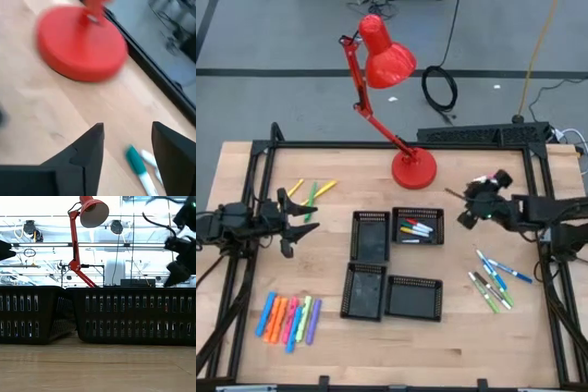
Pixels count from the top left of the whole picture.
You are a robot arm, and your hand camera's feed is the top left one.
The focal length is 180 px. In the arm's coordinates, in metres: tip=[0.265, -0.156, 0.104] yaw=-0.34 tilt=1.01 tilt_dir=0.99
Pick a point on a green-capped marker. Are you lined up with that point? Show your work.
Green-capped marker: at (138, 166)
Where the gripper would land, going straight down: (79, 171)
Offset right in the image ~ 0.073 m
Offset up in the image ~ 0.011 m
Image right, in the arm's axes = (cos(yaw), sin(yaw)) = (cos(-0.34), sin(-0.34)) = (0.943, -0.333)
Image up, in the arm's axes = (-sin(yaw), cos(yaw)) = (0.333, 0.943)
Move = offset right * image right + offset up * image up = 0.073 * (0.943, -0.333) + 0.011 * (0.333, 0.943) = (0.073, -0.014) m
Goal = tip + move = (0.265, -0.156) + (0.073, -0.014) = (0.338, -0.170) m
Distance to move = sqrt(0.073**2 + (-0.014)**2) = 0.074 m
Lined up (within 0.02 m)? 0.074 >= 0.02, so no
